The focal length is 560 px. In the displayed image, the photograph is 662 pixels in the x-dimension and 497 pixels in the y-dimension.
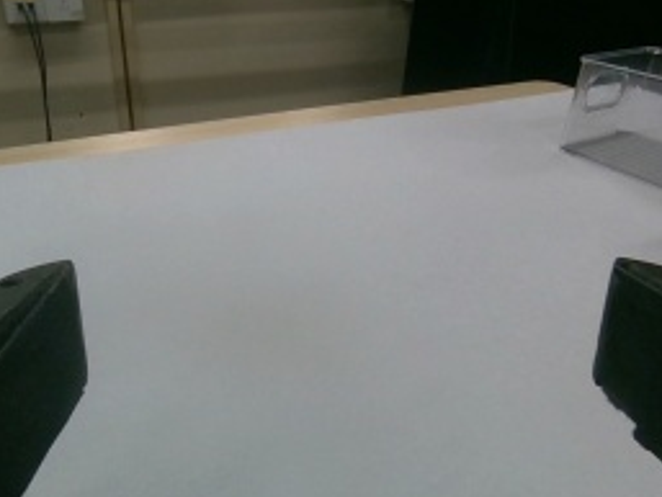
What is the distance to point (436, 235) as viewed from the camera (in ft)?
1.108

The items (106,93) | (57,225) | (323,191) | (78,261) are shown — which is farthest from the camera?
(106,93)

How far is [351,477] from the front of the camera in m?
0.190

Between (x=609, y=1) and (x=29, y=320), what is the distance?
1421 millimetres

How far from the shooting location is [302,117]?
566 millimetres

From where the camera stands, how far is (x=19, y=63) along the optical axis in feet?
4.127

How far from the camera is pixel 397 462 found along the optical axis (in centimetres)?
19.7

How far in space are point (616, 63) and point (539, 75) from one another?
107.1 cm

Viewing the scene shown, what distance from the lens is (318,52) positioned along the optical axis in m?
1.727

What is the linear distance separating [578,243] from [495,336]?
116 millimetres

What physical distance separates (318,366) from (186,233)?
12.9 cm

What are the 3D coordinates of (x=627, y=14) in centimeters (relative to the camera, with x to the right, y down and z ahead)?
(60.9, -48.5, 120.2)

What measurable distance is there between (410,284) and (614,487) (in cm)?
12.6

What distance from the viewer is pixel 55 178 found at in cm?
36.5

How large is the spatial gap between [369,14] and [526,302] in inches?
65.55

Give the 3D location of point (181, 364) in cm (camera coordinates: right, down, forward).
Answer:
(-6.2, 4.8, 22.9)

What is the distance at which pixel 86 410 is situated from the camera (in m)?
0.203

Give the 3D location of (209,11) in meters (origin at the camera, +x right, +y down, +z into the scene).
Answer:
(-0.328, -0.640, 1.483)

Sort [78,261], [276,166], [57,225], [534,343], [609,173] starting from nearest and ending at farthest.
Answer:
[534,343], [78,261], [57,225], [276,166], [609,173]

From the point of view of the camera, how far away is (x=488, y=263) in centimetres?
31.4

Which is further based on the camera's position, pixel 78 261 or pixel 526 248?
pixel 526 248

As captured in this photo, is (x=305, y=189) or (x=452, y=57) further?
(x=452, y=57)

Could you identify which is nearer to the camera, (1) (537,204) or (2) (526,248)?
(2) (526,248)
